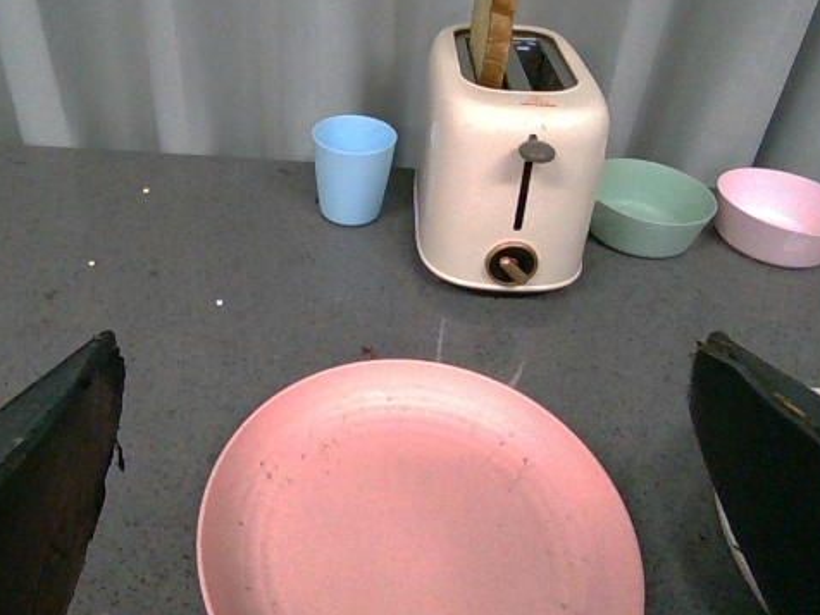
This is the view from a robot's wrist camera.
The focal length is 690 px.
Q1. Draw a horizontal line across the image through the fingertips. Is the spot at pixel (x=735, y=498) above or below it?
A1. In the image, the spot at pixel (x=735, y=498) is below the fingertips.

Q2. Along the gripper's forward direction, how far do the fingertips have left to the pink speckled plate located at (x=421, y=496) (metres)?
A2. 0.189 m.

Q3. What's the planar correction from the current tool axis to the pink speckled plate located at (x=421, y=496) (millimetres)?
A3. You'd move 38 mm right and 278 mm down.

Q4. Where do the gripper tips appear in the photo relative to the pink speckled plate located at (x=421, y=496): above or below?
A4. The gripper tips appear above the pink speckled plate located at (x=421, y=496) in the photo.

